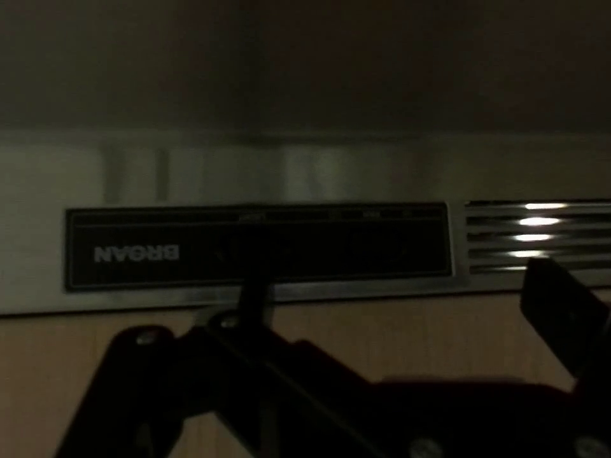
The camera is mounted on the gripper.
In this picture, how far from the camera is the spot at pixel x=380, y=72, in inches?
~6.2 inches.
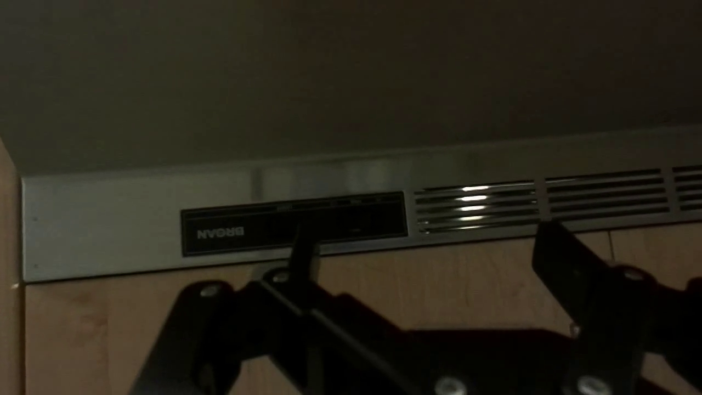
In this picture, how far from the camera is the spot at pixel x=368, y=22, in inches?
~7.1 inches.
